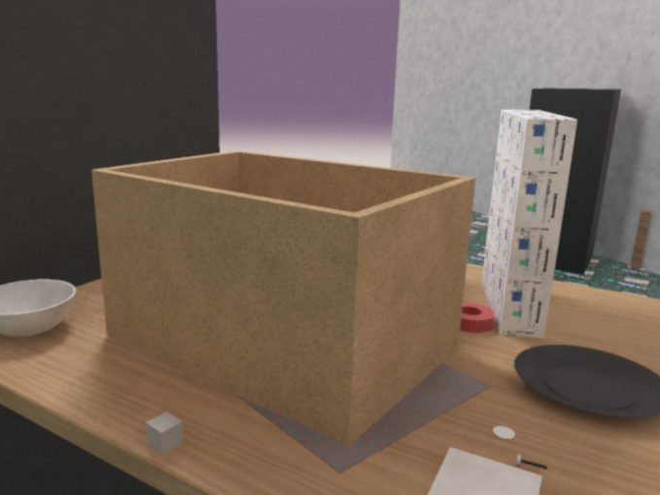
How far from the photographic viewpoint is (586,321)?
840 mm

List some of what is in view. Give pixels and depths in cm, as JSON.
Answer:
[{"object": "block", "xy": [164, 433], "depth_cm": 50.2}, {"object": "box", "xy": [526, 218], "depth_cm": 73.7}, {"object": "coin", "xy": [503, 432], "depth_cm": 56.4}, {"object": "bowl", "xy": [25, 302], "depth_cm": 78.0}]

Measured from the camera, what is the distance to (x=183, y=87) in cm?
118.1

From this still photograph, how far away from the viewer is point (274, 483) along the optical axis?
478 millimetres

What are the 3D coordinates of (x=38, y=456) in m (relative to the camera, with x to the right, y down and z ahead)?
(-0.540, 0.387, 1.011)

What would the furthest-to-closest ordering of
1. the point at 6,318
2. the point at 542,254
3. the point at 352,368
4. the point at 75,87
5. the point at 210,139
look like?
1. the point at 210,139
2. the point at 75,87
3. the point at 542,254
4. the point at 6,318
5. the point at 352,368

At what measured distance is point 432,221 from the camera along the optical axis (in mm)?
594

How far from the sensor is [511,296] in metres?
0.768

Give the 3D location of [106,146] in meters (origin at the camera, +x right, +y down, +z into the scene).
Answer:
(-0.419, -0.189, 1.032)

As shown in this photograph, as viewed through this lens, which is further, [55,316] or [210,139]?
[210,139]

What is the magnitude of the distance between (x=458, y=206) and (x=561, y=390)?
0.759ft

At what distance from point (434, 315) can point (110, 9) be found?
798 millimetres

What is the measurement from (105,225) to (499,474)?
1.673 feet

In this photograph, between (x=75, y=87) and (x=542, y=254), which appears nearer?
(x=542, y=254)

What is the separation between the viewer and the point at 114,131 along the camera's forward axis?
1.042 metres

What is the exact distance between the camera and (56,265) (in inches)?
38.52

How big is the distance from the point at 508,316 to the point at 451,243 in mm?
190

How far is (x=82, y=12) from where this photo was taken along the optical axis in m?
0.942
